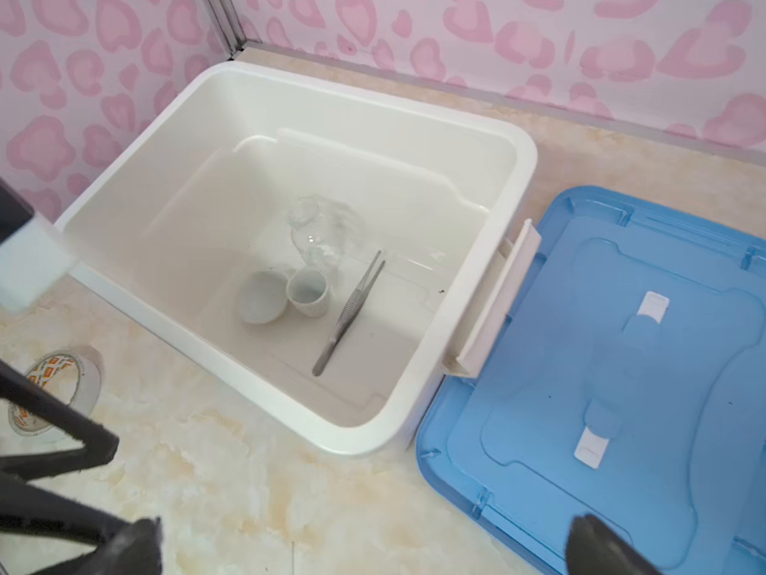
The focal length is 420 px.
[request] If the picture stays fixed, which way must the frame move to put the blue lid in the centre, right or left?
A) right B) left
[reply] A
[request] To bring the blue lid and the gripper together by moving only the blue lid, which way should it go in the camera view: left or right?
A) left B) right
[reply] A
